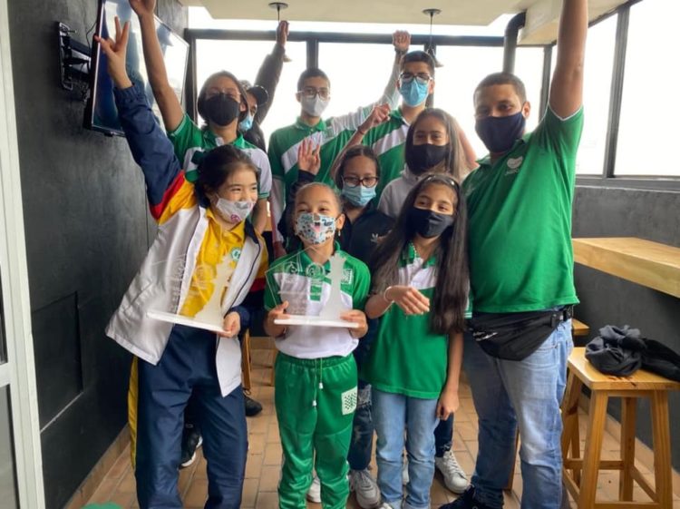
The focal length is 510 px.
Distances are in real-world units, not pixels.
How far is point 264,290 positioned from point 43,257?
0.76 meters

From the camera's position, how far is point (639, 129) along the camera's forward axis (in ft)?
9.44

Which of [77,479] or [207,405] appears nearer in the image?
[207,405]

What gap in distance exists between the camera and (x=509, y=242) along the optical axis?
1.51 metres

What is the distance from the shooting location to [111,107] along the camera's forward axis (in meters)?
2.00

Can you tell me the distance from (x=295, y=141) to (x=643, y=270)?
5.31 feet

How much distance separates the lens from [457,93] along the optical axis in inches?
146

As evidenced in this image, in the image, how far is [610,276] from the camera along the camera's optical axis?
108 inches

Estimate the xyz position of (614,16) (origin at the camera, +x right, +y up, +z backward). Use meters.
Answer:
(1.69, 1.46, -3.12)

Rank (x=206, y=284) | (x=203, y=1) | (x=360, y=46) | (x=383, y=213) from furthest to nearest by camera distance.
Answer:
1. (x=360, y=46)
2. (x=203, y=1)
3. (x=383, y=213)
4. (x=206, y=284)

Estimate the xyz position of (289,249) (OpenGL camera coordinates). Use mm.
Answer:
(-180, 19, -1812)

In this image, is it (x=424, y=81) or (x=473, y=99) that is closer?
(x=473, y=99)

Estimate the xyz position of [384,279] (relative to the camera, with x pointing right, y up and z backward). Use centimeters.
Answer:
(15, -8, -166)

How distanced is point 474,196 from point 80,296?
5.06 ft

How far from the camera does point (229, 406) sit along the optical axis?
171 cm

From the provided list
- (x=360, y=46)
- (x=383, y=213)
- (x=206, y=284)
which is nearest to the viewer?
(x=206, y=284)

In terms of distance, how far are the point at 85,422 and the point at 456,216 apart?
1.69 m

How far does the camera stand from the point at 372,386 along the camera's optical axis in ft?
5.70

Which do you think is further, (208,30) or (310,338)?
(208,30)

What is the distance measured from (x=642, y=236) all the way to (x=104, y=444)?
271 cm

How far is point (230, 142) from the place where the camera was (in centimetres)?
204

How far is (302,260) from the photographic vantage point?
5.39 feet

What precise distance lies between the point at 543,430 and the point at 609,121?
88.9 inches
